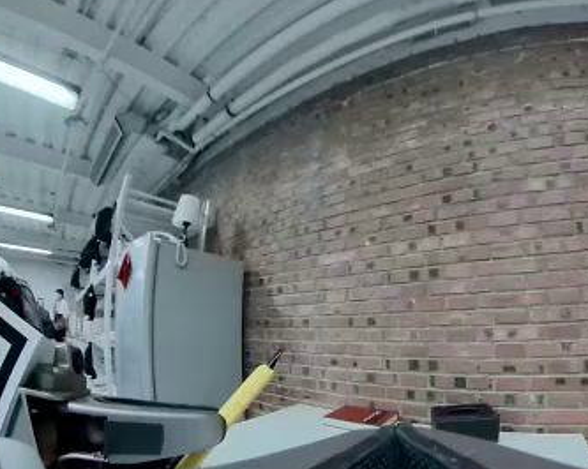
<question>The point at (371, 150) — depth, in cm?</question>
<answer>126.0 centimetres.</answer>
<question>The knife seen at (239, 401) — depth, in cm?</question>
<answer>18.7 centimetres.</answer>
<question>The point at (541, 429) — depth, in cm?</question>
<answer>43.5 centimetres.</answer>
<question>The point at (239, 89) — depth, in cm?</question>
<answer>186.5 centimetres.</answer>
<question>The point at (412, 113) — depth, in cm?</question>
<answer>116.6 centimetres.</answer>
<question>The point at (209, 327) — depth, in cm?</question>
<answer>134.9 centimetres.</answer>
